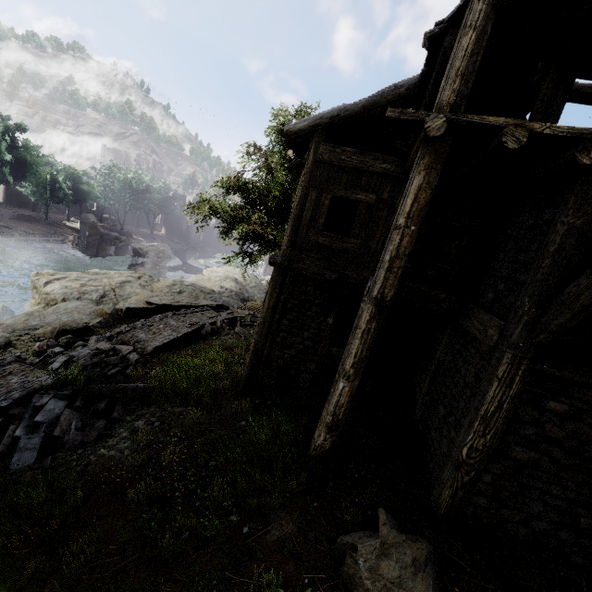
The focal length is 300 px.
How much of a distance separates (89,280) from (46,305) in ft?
8.39

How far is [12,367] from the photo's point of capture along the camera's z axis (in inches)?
316

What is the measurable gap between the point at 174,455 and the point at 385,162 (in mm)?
7804

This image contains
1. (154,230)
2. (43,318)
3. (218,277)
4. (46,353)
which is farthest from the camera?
(154,230)

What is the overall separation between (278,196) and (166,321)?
9.73 metres

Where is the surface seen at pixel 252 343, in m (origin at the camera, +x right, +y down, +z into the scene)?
(-1.22, 1.35, 8.40)

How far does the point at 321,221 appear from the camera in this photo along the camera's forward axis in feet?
24.8

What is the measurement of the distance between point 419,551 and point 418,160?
18.5 feet

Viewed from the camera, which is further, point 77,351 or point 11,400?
point 77,351

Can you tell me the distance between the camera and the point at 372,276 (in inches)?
276

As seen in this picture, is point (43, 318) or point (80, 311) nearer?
point (43, 318)

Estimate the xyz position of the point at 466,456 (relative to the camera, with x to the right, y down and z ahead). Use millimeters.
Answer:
(2777, 2611, 4816)

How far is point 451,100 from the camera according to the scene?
4297mm

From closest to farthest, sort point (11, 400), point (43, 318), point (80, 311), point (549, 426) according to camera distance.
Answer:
point (549, 426) → point (11, 400) → point (43, 318) → point (80, 311)

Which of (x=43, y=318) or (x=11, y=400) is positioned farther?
(x=43, y=318)

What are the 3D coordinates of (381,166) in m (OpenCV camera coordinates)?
(2.00, -3.04, 6.93)

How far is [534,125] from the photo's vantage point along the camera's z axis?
13.2 ft

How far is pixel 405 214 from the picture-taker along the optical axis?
4.69 metres

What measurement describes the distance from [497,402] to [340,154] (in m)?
6.00

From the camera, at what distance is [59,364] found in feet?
27.9

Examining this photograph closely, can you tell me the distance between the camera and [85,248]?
39625mm

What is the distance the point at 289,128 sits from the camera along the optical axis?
7.27m

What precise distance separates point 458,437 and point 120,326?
14.4 meters
